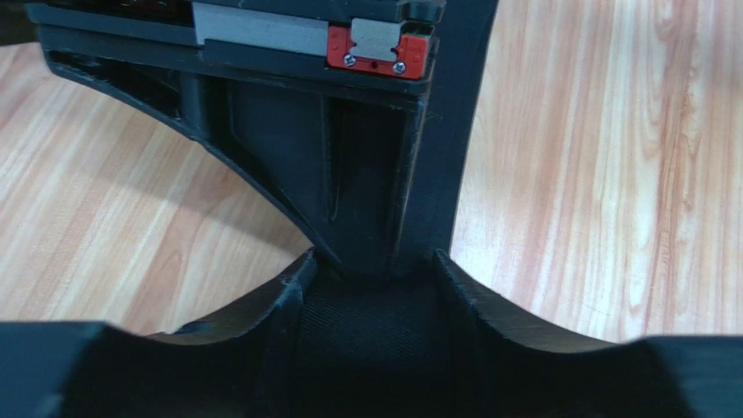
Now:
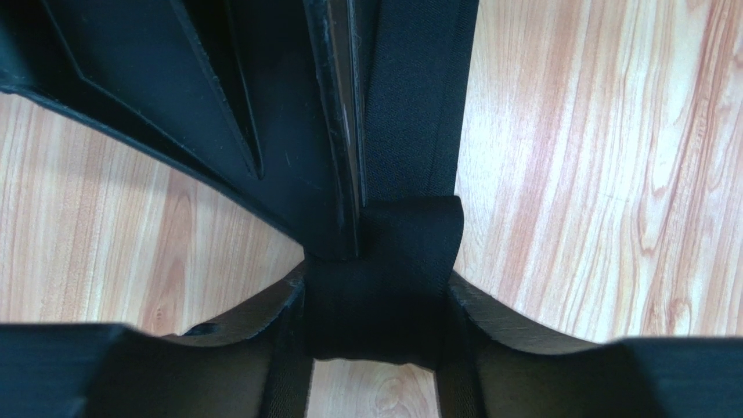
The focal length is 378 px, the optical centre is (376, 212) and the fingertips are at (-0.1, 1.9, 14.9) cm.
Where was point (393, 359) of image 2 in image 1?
out of view
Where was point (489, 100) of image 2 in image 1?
[486, 206]
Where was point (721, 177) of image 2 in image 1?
[687, 302]
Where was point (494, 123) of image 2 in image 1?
[490, 228]
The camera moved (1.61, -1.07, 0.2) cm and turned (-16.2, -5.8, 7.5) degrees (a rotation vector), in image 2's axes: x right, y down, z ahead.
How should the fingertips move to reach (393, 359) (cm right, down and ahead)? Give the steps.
Same point in image 1: out of view, so can't triangulate
Depth ≈ 13.4 cm
Right of the camera = (x - centre x) · depth / focal length = (393 - 376) · 13.4 / 378 = 0.6 cm
Down from the camera = (y - centre y) · depth / focal length = (359 - 212) · 13.4 / 378 = 5.2 cm
From the fingertips = (right, down, depth) - fingertips = (0.6, 5.2, 13.4) - (-0.1, 1.9, 14.9) = (0.7, 3.3, -1.5) cm
Is that point where the fingertips would close? maybe
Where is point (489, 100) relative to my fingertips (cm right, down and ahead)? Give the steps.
Same point in image 1: (486, 206)
Lens distortion: small
Corrected for the turn = (486, 206) rotated by (16.2, 5.8, -7.5) degrees = (527, 75)
Parallax in x = 527 - 489 = 38 px
Pixels from centre = 527 - 376 = 151 px
Depth = (focal length · move right - pixels from centre · move ahead) / parallax = (378 · 1.61 - 151 · 0.2) / 38 = (608.58 - 30.2) / 38 = 578.38 / 38 = 15.2 cm
Right of the camera = (x - centre x) · depth / focal length = (489 - 376) · 15.2 / 378 = 4.5 cm
Down from the camera = (y - centre y) · depth / focal length = (100 - 212) · 15.2 / 378 = -4.5 cm
From the fingertips = (right, down, depth) - fingertips = (4.5, -4.5, 15.2) - (-0.1, 1.9, 14.9) = (4.6, -6.4, 0.3) cm
Is that point where the fingertips would close? no
